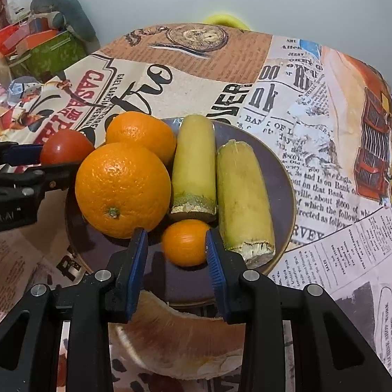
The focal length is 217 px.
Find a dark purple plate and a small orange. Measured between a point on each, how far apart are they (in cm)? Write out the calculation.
Dark purple plate: pixel (284, 175), depth: about 17.2 cm
Small orange: pixel (186, 243), depth: about 12.3 cm
Gap in the image plane: about 9.8 cm
Depth gap = 17.2 - 12.3 = 4.9 cm
Distance = sqrt(gap in the image plane^2 + depth gap^2) = sqrt(9.8^2 + 4.9^2) = 11.0 cm
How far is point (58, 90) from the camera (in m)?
0.31
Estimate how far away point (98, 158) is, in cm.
12.9
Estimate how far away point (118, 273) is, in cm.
7.9
